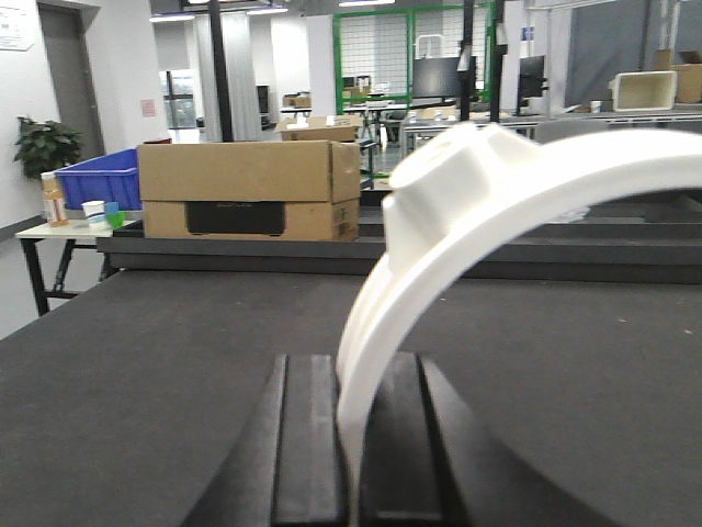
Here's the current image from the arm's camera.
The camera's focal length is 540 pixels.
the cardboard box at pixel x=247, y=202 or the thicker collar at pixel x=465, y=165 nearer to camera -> Looks like the thicker collar.
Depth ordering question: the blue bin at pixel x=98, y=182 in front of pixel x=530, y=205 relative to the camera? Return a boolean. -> false
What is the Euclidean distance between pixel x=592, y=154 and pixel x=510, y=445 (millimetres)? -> Roughly 616 millimetres in a straight line.
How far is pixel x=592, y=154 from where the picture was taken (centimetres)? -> It's about 8.1 centimetres away.
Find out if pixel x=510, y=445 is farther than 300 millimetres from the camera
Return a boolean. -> true
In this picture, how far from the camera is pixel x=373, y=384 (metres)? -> The depth is 0.086 metres.
